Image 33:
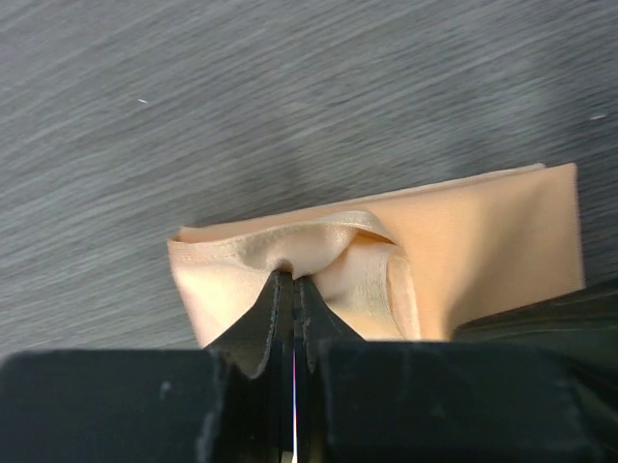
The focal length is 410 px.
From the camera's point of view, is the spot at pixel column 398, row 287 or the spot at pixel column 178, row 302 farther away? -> the spot at pixel column 178, row 302
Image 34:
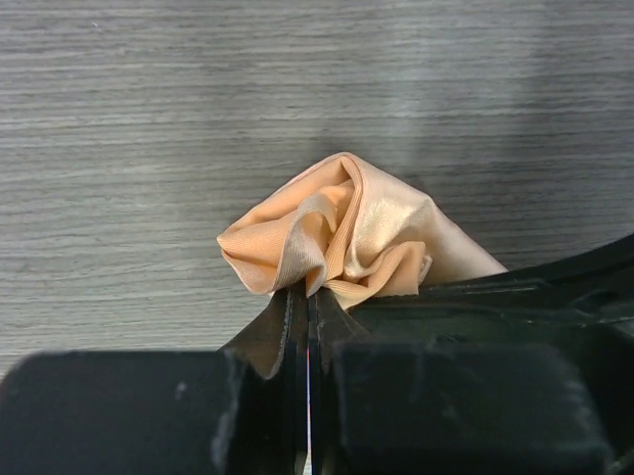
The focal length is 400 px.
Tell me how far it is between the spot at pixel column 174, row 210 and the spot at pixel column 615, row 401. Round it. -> 6 inches
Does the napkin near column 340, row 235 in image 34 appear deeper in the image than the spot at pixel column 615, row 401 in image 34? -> yes
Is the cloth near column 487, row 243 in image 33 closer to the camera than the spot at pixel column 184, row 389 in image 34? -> no
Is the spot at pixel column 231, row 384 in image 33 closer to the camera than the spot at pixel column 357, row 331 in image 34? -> yes
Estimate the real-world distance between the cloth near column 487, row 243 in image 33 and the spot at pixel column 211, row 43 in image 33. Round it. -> 5 inches
